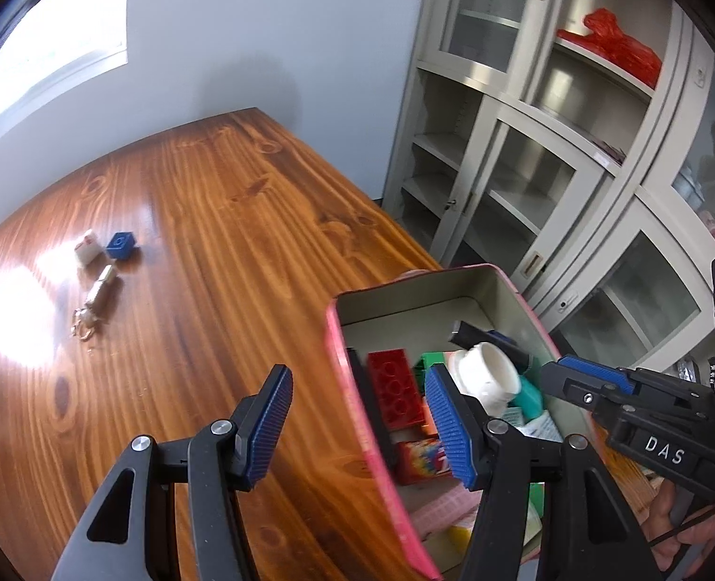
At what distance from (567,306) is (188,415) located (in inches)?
38.36

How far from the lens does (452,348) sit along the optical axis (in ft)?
0.885

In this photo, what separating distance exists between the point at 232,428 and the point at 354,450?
0.158m

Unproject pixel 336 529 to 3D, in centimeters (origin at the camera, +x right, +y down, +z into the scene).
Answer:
(-1.5, 17.6, 16.0)

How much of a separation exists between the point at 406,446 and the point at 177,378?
0.653 feet

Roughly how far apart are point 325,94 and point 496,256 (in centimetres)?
86.8

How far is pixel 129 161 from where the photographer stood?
44.1 cm

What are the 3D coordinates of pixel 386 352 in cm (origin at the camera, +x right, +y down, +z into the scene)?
(2.4, 5.0, 23.1)

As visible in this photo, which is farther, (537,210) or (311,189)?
(537,210)

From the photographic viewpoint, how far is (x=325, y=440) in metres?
0.205

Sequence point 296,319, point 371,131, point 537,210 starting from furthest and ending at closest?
point 371,131
point 537,210
point 296,319

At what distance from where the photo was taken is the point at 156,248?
30.1 centimetres

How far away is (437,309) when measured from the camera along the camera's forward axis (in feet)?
0.970

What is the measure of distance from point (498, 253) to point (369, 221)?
87.6 cm

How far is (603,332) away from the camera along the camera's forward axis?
82.1 centimetres

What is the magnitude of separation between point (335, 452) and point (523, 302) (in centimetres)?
21.4

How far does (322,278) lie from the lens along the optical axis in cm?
30.5

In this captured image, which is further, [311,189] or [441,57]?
[441,57]

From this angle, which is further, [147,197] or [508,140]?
[508,140]

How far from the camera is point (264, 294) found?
0.927ft

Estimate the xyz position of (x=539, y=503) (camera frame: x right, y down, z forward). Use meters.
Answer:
(0.147, 0.171, 0.151)

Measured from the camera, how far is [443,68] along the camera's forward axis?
755 mm

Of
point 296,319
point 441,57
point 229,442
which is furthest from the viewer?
point 441,57
